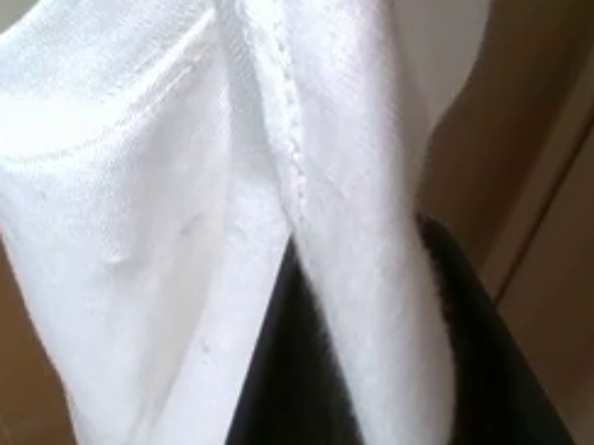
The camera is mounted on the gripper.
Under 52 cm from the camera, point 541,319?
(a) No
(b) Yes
a

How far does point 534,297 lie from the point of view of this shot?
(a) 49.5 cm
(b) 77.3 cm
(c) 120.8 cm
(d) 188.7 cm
c

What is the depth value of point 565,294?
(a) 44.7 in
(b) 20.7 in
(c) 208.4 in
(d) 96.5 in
a

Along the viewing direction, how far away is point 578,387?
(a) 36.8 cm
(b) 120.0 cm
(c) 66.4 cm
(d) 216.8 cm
b

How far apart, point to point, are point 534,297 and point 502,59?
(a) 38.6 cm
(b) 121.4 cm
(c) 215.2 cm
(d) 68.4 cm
a

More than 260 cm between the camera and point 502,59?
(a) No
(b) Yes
a

